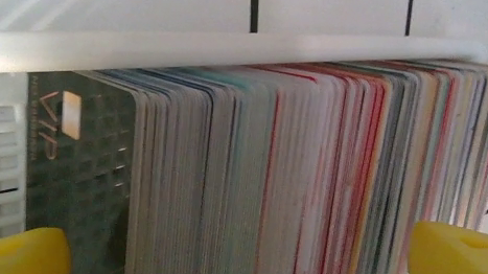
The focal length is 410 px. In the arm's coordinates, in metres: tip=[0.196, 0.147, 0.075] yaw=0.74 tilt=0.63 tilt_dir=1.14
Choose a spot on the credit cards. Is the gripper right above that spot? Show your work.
Credit cards: at (309, 184)
Going straight down, the gripper lands at: (215, 229)
Gap right in the image ≈ 0.031 m
Gap up in the image ≈ 0.003 m
Image right, in the arm's axes = (cos(yaw), sin(yaw)) = (cos(0.74), sin(0.74)) = (0.738, 0.674)
Image up, in the arm's axes = (-sin(yaw), cos(yaw)) = (-0.674, 0.738)
Move = gap right × image right + gap up × image up = 0.031 × (0.738, 0.674) + 0.003 × (-0.674, 0.738) = (0.021, 0.023) m
Goal = tip + move = (0.196, 0.147) + (0.021, 0.023) = (0.217, 0.170) m
Length of the move = √(0.021² + 0.023²) = 0.031 m
Lined up (within 0.02 m)? 0.031 ≥ 0.02, so no
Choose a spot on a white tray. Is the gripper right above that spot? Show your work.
White tray: at (206, 50)
Going straight down, the gripper lands at: (215, 229)
Gap right in the image ≈ 0.014 m (measured parallel to the ground, though from here the point appears left of the landing spot)
Gap up in the image ≈ 0.040 m
Image right, in the arm's axes = (cos(yaw), sin(yaw)) = (cos(0.74), sin(0.74)) = (0.738, 0.674)
Image up, in the arm's axes = (-sin(yaw), cos(yaw)) = (-0.674, 0.738)
Move = gap right × image right + gap up × image up = 0.014 × (0.738, 0.674) + 0.040 × (-0.674, 0.738) = (-0.017, 0.039) m
Goal = tip + move = (0.196, 0.147) + (-0.017, 0.039) = (0.179, 0.186) m
Length of the move = √((-0.017)² + 0.039²) = 0.043 m
Lined up (within 0.02 m)? 0.043 ≥ 0.02, so no
